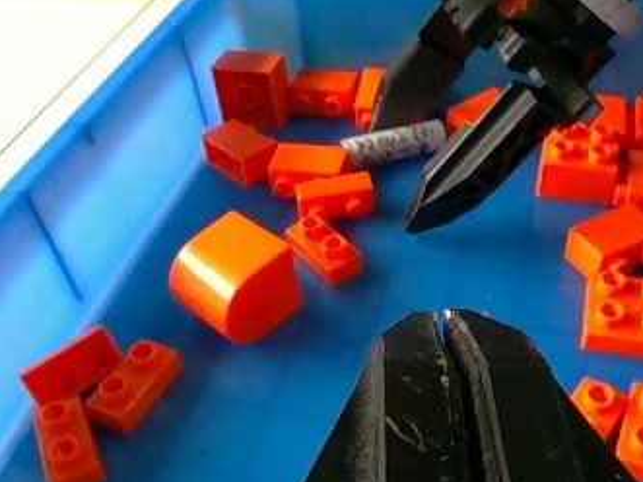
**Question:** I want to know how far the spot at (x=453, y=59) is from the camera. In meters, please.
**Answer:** 0.329 m

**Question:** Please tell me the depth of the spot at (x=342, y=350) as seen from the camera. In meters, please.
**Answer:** 0.262 m

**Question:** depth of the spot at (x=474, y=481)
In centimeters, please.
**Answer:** 6.5 cm

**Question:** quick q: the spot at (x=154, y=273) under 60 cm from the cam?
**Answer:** Yes

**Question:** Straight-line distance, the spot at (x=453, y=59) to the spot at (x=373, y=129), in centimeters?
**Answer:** 4.7 cm

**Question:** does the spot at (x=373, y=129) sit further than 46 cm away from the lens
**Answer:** No

